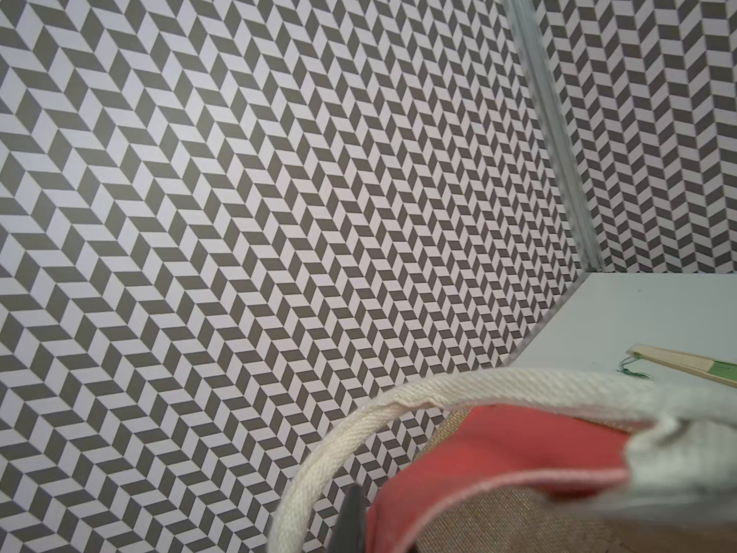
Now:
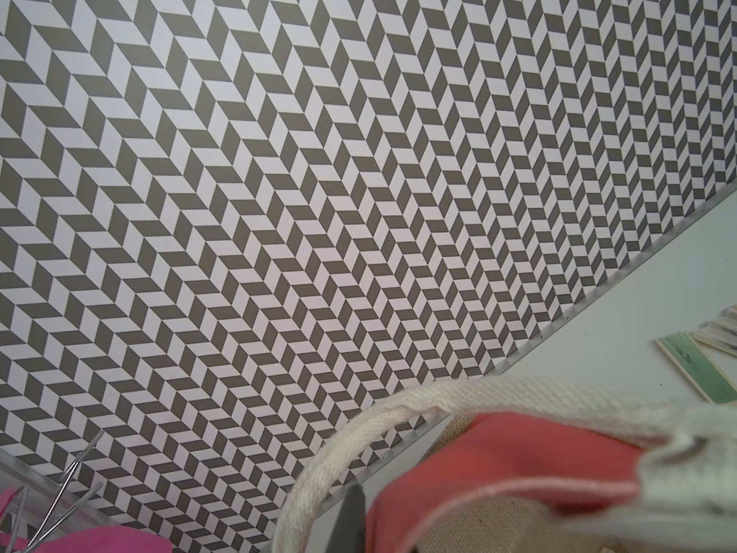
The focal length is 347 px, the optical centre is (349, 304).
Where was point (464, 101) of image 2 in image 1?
[366, 232]
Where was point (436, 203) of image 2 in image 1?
[353, 311]
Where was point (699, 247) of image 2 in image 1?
[560, 329]
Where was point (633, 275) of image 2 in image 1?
[518, 355]
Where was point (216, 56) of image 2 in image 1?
[158, 209]
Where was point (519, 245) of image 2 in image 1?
[426, 339]
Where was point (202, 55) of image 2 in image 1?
[145, 209]
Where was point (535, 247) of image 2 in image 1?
[439, 339]
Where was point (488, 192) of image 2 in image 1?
[395, 298]
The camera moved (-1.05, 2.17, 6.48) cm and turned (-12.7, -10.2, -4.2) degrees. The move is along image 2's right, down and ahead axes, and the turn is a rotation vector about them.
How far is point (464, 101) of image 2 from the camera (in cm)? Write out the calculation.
In image 1: (366, 232)
Lens distortion: small, but non-square pixels can throw off triangulation
Depth by eye ≈ 43.4 cm
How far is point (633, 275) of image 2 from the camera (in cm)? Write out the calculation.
In image 1: (518, 355)
Lens distortion: small
Corrected for the turn = (518, 355) rotated by (12.7, 10.2, 4.2) degrees = (598, 295)
Shift in x = 598 − 633 = -35 px
Pixels from centre = 598 − 349 = 249 px
Depth = (focal length × move right − pixels from centre × move ahead) / shift = (347 × (-1.05) − 249 × 6.48) / (-35) = (-364.35 − 1613.52) / (-35) = -1977.87 / (-35) = 56.5 cm
